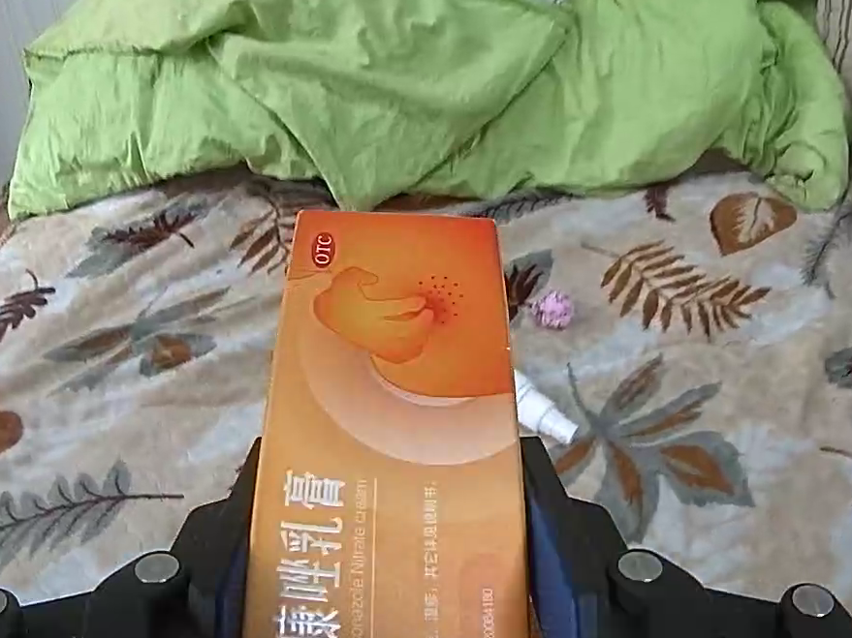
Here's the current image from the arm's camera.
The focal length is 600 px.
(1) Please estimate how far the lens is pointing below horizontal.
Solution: 36°
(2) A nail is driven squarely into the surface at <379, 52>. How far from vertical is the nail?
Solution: 58°
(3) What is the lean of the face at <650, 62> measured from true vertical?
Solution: 44°
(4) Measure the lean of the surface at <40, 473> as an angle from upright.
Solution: 90°
